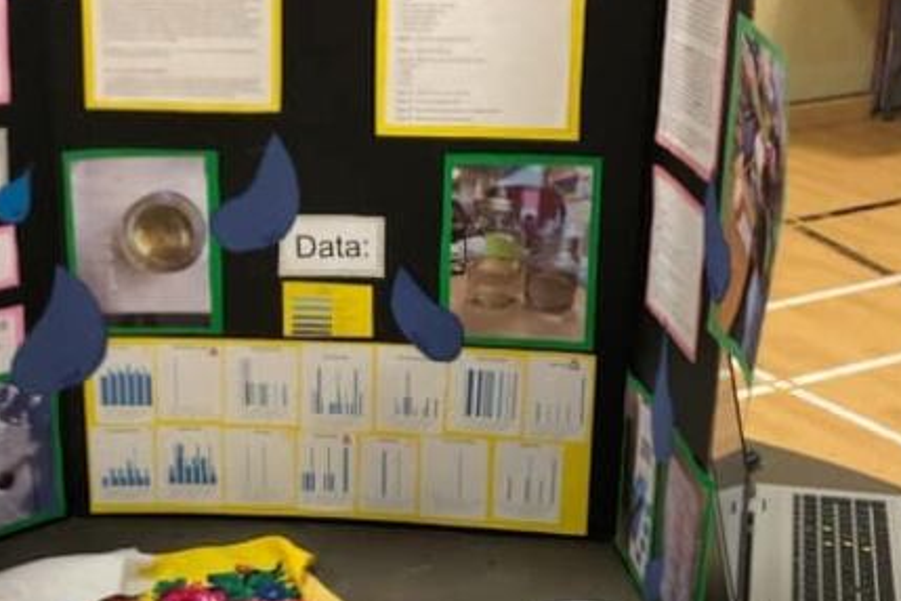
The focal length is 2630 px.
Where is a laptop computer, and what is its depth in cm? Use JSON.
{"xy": [855, 564], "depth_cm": 224.6}
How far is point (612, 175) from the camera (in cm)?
226.5
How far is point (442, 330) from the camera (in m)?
2.337
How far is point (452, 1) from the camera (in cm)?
223.6
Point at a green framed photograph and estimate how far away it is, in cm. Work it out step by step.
Pixel: (752, 192)
Edges: (744, 372), (757, 26)
Size in the image = √((757 - 744)² + (372 - 26)²) = 346 px
Physical size ≈ 26.0 cm
Distance = focal length × physical size / size in the image = 2630 × 26.0 / 346 = 197.6 cm
